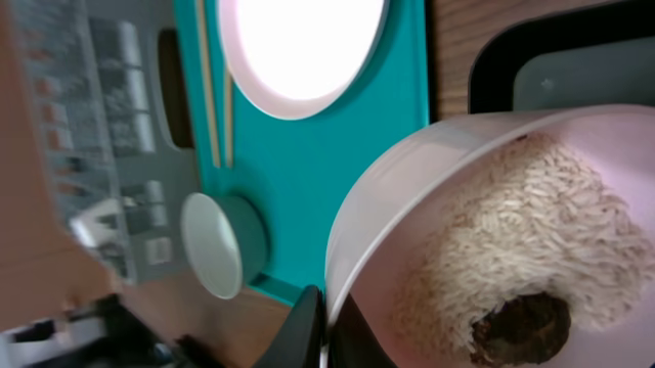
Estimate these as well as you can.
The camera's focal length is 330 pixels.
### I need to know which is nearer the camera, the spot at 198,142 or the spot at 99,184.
The spot at 198,142 is closer to the camera.

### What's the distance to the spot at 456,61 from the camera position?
Looks like 7.9 inches.

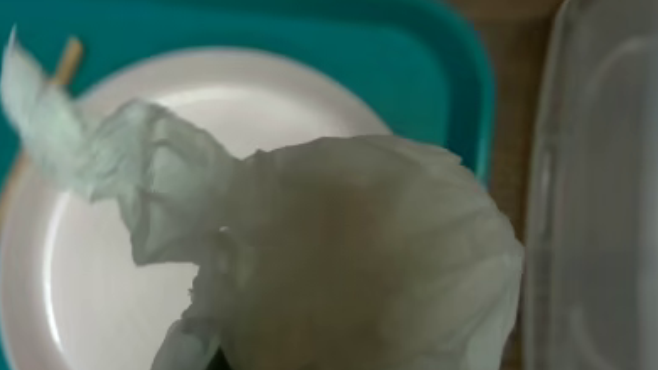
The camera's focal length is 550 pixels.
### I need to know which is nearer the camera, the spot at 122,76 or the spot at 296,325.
The spot at 296,325 is closer to the camera.

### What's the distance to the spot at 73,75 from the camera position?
Looks like 9.9 inches.

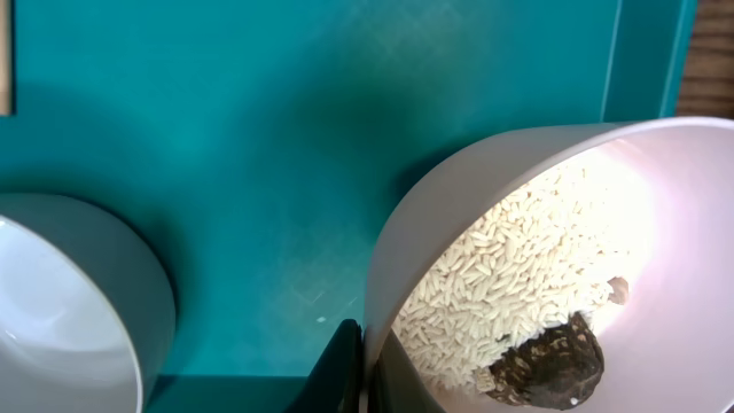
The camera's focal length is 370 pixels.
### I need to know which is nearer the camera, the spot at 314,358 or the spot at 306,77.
The spot at 306,77 is closer to the camera.

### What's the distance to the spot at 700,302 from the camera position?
Looks like 4.6 inches.

